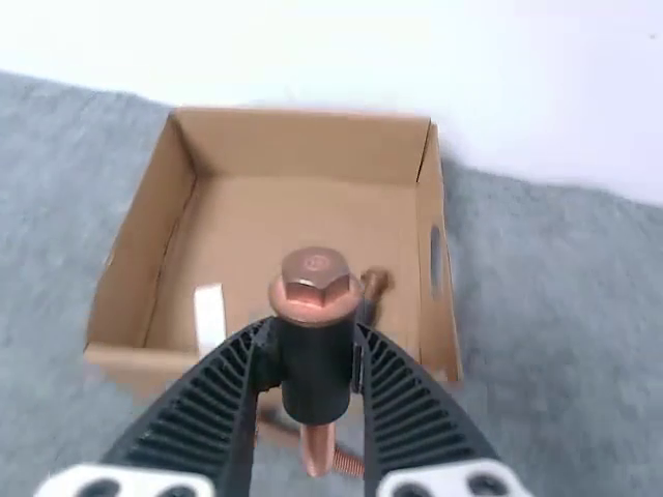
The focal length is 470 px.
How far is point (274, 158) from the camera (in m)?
0.367
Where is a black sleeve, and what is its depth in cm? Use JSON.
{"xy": [314, 374], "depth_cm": 11.8}
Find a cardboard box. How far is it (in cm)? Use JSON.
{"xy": [300, 144], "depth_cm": 35.4}
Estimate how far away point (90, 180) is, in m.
0.382
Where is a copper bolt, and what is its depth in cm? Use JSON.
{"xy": [316, 286], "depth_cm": 10.4}
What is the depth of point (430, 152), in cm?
33.5
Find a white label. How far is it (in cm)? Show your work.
Position in the image: (210, 310)
Edges: (195, 321), (225, 319)
Size in pixels = √((225 − 195)² + (321 − 319)²) = 30 px
Physical size ≈ 2.0 cm
Depth = focal length × physical size ÷ size in pixels = 470 × 2.0 ÷ 30 = 31.3 cm
